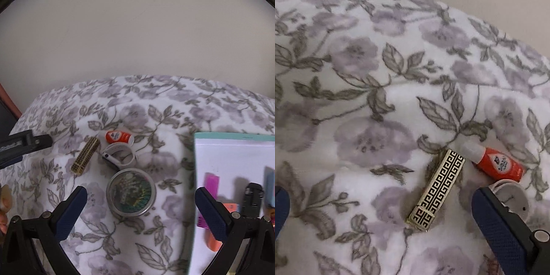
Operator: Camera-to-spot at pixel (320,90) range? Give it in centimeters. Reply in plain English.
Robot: Estimated at 23 cm.
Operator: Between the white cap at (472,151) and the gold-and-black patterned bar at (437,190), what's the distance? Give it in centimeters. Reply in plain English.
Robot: roughly 6 cm
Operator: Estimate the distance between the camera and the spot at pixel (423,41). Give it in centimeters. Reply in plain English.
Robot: Depth: 29 cm.
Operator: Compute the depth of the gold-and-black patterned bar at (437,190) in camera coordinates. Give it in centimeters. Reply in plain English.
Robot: The gold-and-black patterned bar at (437,190) sits about 20 cm away.
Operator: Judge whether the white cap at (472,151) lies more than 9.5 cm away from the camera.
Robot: yes
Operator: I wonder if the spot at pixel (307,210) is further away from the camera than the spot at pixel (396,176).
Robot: no
